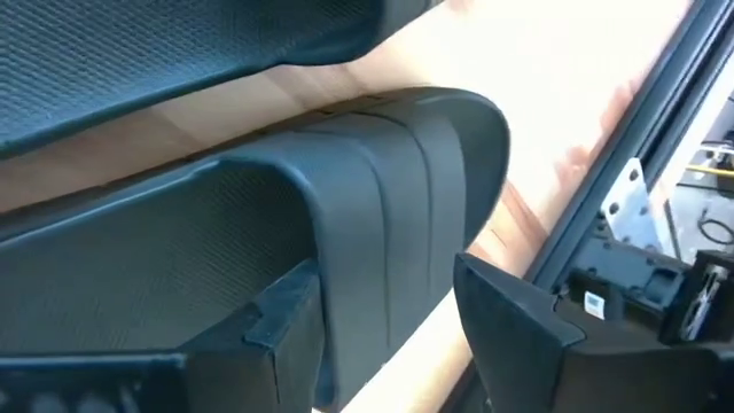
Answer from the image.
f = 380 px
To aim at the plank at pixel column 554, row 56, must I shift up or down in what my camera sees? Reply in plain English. Head up to aim at the plank at pixel column 554, row 56.
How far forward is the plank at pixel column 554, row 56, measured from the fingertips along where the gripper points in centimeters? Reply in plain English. That'd be 14.9 centimetres.
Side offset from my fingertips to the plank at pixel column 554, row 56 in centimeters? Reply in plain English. Probably 10.5 centimetres to the right.
